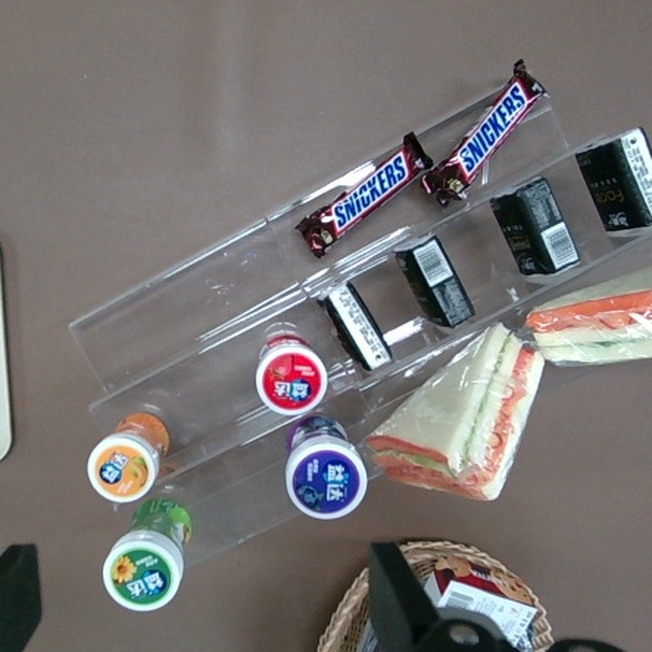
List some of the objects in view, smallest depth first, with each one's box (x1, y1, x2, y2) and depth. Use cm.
- wrapped sandwich: [366, 324, 543, 500], 36.7 cm
- black box: [490, 178, 580, 275], 44.0 cm
- black box: [396, 235, 474, 327], 45.0 cm
- wrapped chocolate bar: [422, 60, 546, 206], 53.3 cm
- wrapped chocolate bar: [296, 132, 433, 258], 54.1 cm
- clear plastic tray: [69, 90, 568, 393], 60.3 cm
- clear plastic tray: [90, 152, 618, 472], 61.2 cm

